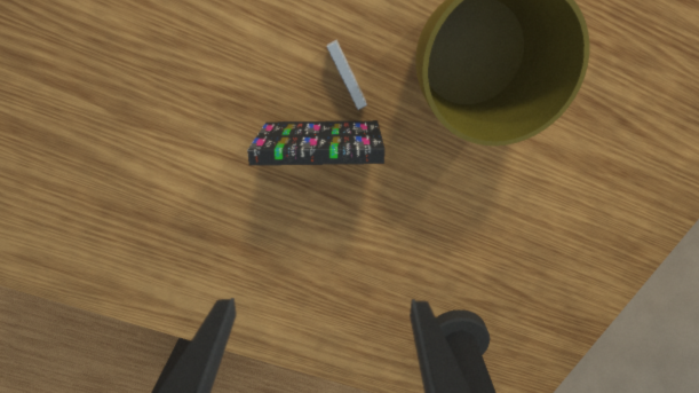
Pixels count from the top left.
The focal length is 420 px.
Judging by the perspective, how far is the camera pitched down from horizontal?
65°.
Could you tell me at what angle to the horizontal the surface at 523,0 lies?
82°.
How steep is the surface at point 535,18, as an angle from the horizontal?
81°.
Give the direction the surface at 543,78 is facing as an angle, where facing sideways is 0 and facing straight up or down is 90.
6°.
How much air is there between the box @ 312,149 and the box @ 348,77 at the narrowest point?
0.019 m.
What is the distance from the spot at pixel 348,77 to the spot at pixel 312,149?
0.097 m.
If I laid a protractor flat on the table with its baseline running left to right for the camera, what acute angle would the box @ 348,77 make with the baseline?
63°.
